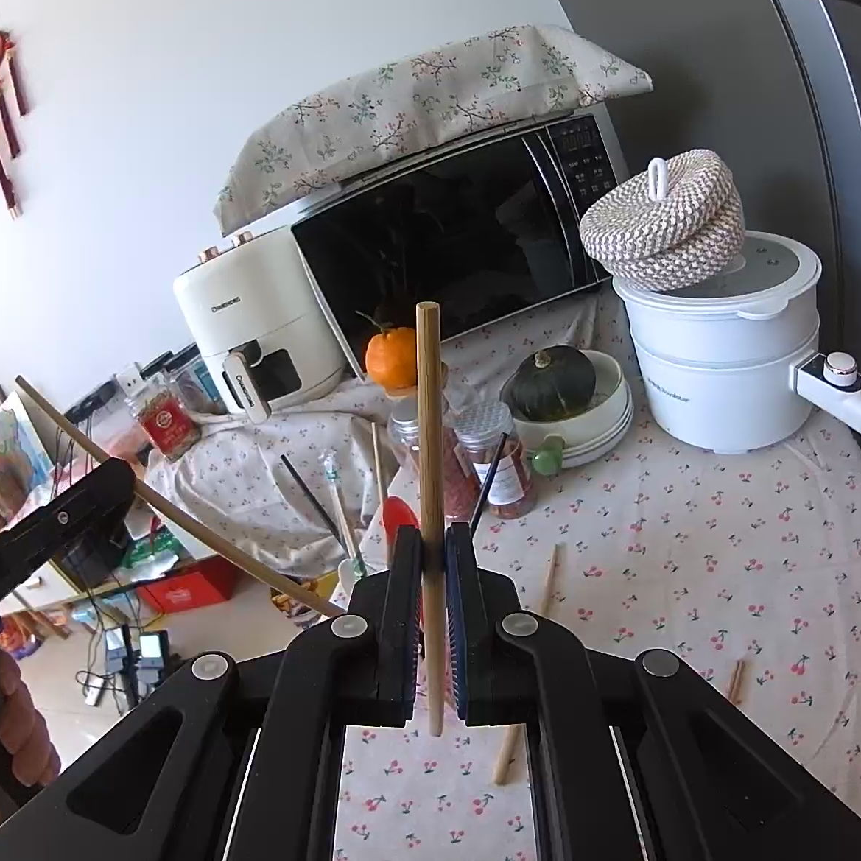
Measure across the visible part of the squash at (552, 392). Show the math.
Real span ~ 8.1 cm
Edge pixels: (536, 352), (563, 418)
Apparent span = sqrt((563 - 536)**2 + (418 - 352)**2) = 71 px
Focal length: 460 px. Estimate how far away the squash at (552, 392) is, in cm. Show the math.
Distance from the camera = focal length * real span / apparent span = 460 * 8.1 / 71 = 52.5 cm
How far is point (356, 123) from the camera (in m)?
0.468
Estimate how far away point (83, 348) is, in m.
0.901
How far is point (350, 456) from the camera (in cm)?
70.9
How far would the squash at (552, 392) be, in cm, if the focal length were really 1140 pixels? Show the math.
Distance from the camera = focal length * real span / apparent span = 1140 * 8.1 / 71 = 130.1 cm
